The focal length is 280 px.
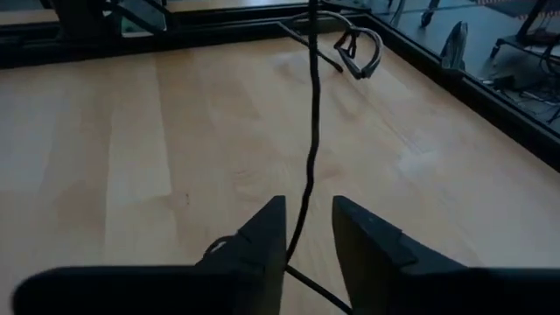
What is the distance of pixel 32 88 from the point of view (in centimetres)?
28.4

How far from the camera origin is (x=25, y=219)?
18.3 centimetres

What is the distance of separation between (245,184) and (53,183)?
0.455 ft

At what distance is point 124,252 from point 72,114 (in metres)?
0.16

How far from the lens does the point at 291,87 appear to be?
30.9cm

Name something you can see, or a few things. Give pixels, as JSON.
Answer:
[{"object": "cord", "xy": [312, 149]}]

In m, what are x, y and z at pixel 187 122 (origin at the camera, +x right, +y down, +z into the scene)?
(-0.086, -0.033, 0.258)

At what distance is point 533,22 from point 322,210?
288.1cm

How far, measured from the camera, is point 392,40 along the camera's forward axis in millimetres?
379

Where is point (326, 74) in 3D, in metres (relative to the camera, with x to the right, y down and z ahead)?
(0.053, -0.098, 0.333)

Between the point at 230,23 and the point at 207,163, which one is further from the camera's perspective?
the point at 230,23

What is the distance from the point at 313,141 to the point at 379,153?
5.8cm

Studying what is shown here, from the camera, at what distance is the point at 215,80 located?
311mm

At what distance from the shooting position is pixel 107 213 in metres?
0.19

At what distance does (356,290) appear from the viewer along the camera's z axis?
0.08 meters

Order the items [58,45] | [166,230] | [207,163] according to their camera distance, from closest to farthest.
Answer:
[166,230]
[207,163]
[58,45]

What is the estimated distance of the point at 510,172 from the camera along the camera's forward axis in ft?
0.77

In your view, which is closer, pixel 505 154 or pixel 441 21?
pixel 505 154
